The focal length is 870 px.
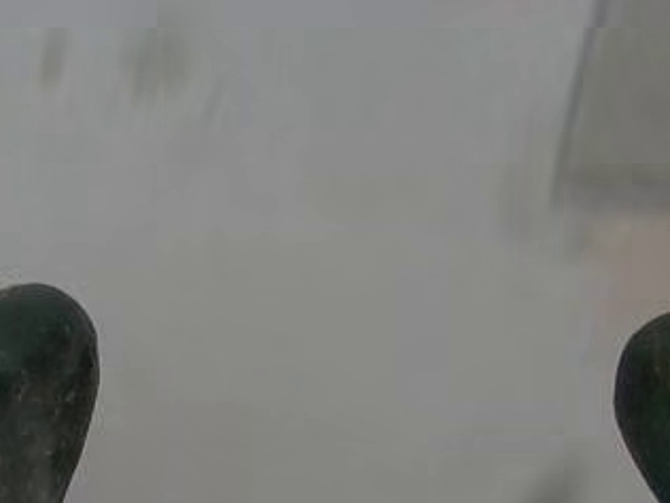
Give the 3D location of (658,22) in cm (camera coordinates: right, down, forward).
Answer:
(10.1, -7.2, 27.4)

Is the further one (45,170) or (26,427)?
(45,170)

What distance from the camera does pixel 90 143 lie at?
0.313 metres

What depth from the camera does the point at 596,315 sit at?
31.5 cm

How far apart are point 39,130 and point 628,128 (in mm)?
207

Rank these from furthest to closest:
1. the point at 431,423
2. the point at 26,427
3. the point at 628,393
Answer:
1. the point at 431,423
2. the point at 628,393
3. the point at 26,427

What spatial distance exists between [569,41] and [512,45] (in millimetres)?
18

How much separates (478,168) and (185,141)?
10.4cm

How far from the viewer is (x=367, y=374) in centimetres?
33.7

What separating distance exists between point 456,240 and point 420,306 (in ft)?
0.097

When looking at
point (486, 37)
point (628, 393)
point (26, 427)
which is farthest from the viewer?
point (486, 37)

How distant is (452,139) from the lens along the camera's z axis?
0.297m

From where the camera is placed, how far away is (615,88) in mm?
283

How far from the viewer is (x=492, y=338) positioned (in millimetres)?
324

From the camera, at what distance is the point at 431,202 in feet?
1.006

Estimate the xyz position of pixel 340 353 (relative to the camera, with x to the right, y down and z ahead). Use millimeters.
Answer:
(2, 40, 335)

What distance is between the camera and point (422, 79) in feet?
0.953

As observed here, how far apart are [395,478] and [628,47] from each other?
0.619ft

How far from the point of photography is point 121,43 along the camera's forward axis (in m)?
0.297

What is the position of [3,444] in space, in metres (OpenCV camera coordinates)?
(-0.028, 0.016, 0.072)

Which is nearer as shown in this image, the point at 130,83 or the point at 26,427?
the point at 26,427

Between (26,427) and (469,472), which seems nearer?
(26,427)

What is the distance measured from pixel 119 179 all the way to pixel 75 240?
0.033m
